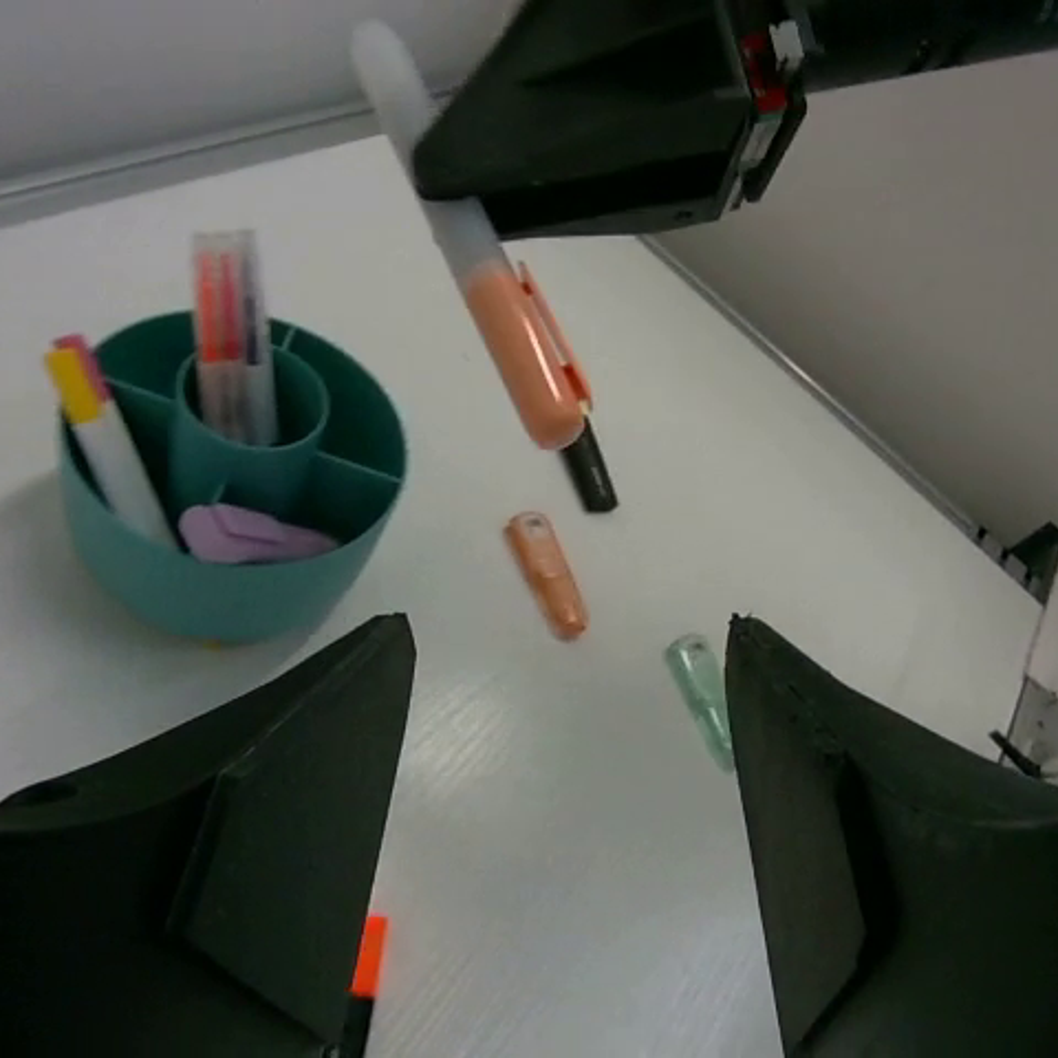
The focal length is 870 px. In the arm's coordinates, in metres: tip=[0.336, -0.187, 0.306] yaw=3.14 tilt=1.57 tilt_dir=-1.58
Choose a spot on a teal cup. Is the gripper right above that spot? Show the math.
Teal cup: pixel (329, 479)
Going straight down, the gripper lands at: (308, 998)
Error right in the image: about -0.043 m (measured in the arm's xy plane; from this camera angle, the point appears right of the landing spot)
Error up in the image: about 0.202 m
Image right, in the arm's axes = (cos(yaw), sin(yaw)) = (cos(3.14), sin(3.14)) = (-1.000, 0.002)
Image up, in the arm's axes = (-sin(yaw), cos(yaw)) = (-0.002, -1.000)
Move = error right * image right + error up * image up = -0.043 * (-1.000, 0.002) + 0.202 * (-0.002, -1.000) = (0.043, -0.202) m
New position = tip + move = (0.336, -0.187) + (0.043, -0.202) = (0.379, -0.389) m
Length of the move = sqrt(0.043^2 + (-0.202)^2) = 0.207 m
Lined up (within 0.02 m)? 0.207 >= 0.02, so no
